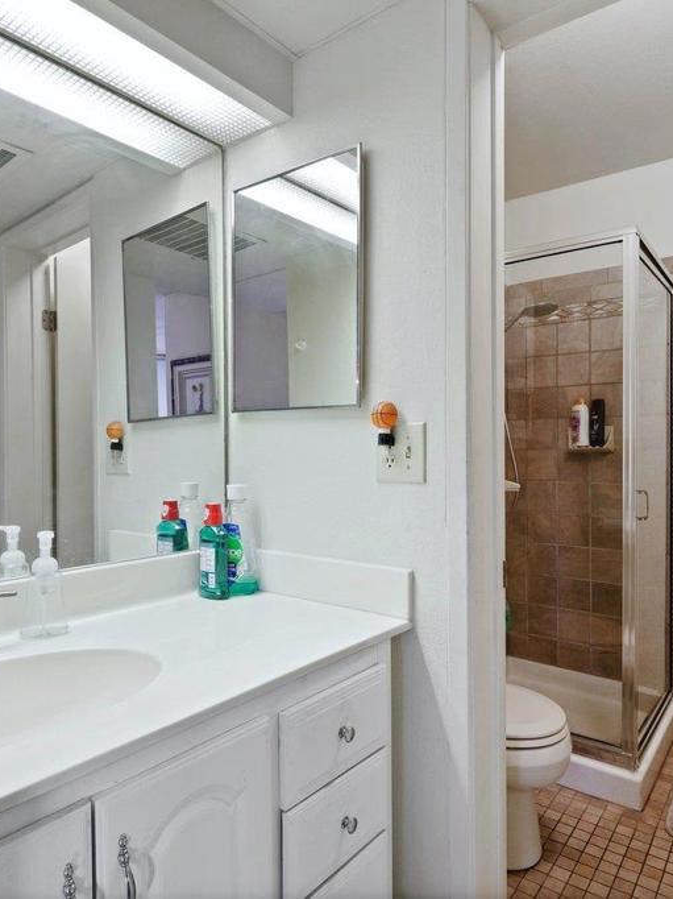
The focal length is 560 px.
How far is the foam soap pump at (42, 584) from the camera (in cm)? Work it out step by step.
Endpoints: (51, 530), (40, 638)
Physical size ≈ 20.4 cm
Size in the image = √((51 - 40)² + (638 - 530)²) = 109 px
Depth = focal length · physical size / size in the image = 560 · 20.4 / 109 = 104.8 cm
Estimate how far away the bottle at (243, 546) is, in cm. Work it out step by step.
Endpoints: (239, 484), (245, 595)
Physical size ≈ 27.4 cm
Size in the image = √((245 - 239)² + (595 - 484)²) = 111 px
Depth = focal length · physical size / size in the image = 560 · 27.4 / 111 = 138.2 cm
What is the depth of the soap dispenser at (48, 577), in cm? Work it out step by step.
Endpoints: (46, 529), (45, 637)
Physical size ≈ 20.3 cm
Size in the image = √((46 - 45)² + (637 - 529)²) = 108 px
Depth = focal length · physical size / size in the image = 560 · 20.3 / 108 = 105.3 cm
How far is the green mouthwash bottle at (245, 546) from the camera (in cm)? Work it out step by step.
Endpoints: (238, 483), (245, 595)
Physical size ≈ 27.5 cm
Size in the image = √((245 - 238)² + (595 - 483)²) = 112 px
Depth = focal length · physical size / size in the image = 560 · 27.5 / 112 = 137.5 cm
